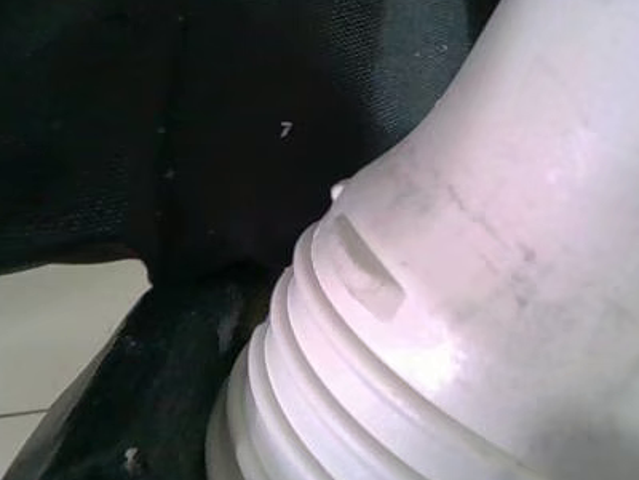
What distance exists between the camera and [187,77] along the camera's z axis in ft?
0.285

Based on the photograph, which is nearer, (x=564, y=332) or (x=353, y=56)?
(x=564, y=332)

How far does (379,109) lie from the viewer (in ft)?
0.281

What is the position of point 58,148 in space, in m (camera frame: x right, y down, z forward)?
(-0.035, -0.013, 0.090)

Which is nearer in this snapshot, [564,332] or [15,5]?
[564,332]

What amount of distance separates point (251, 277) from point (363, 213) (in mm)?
24

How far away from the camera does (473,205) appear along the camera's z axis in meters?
0.058

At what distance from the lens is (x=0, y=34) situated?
0.093 m

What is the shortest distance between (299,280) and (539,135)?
0.027 meters

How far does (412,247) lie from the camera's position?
2.37 inches

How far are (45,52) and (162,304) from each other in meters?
0.041

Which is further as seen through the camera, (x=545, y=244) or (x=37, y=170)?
(x=37, y=170)

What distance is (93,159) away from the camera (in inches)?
3.50

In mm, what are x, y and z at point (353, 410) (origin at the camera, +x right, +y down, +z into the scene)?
(3, 15, 60)

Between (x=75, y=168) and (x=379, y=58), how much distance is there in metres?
0.044

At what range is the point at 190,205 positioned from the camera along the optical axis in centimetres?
8.7

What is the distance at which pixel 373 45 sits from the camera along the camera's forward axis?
8.7 centimetres

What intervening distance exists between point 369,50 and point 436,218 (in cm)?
3.6

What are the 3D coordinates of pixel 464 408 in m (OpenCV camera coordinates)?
(0.013, 0.015, 0.057)

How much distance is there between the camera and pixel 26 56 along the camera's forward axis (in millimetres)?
92
